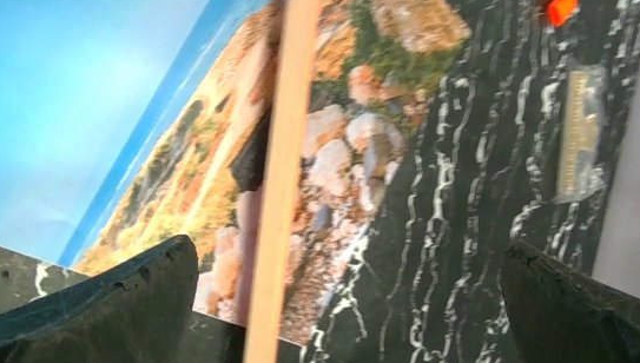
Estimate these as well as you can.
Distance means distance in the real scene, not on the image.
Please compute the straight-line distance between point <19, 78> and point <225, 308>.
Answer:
about 18.7 centimetres
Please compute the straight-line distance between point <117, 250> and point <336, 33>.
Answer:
about 20.4 centimetres
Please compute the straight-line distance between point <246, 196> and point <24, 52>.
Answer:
about 15.0 centimetres
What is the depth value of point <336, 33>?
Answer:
about 36.5 centimetres
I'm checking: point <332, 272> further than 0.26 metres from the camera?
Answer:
yes
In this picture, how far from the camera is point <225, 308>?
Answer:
about 35.5 centimetres
